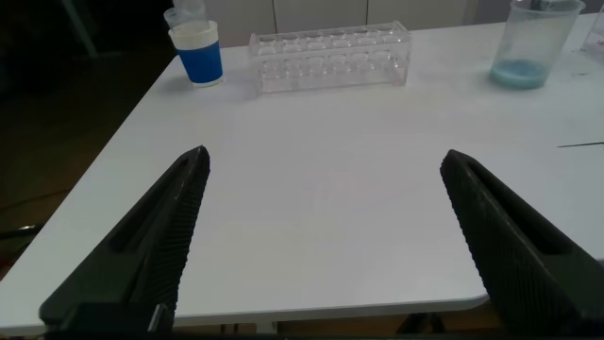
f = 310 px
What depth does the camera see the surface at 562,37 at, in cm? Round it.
Approximately 39 cm.
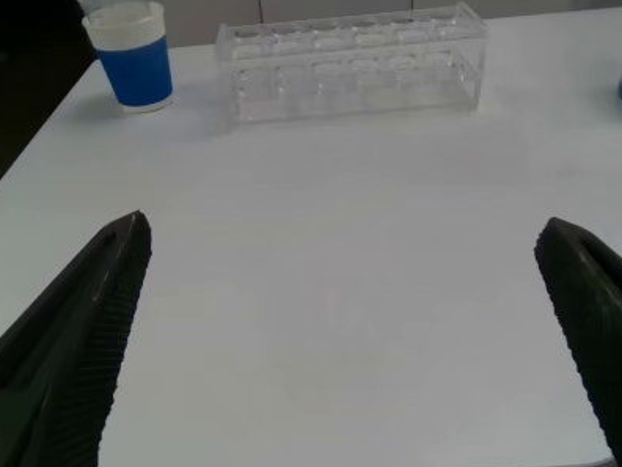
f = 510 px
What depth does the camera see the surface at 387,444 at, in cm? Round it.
Approximately 23 cm.
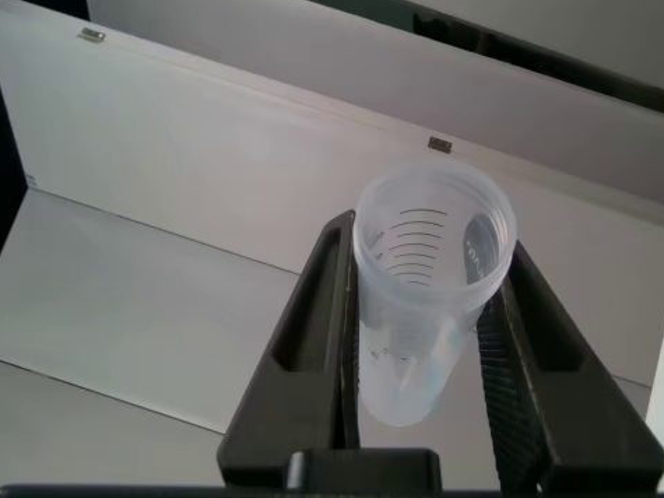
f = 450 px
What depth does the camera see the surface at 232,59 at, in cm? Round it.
Approximately 107 cm.
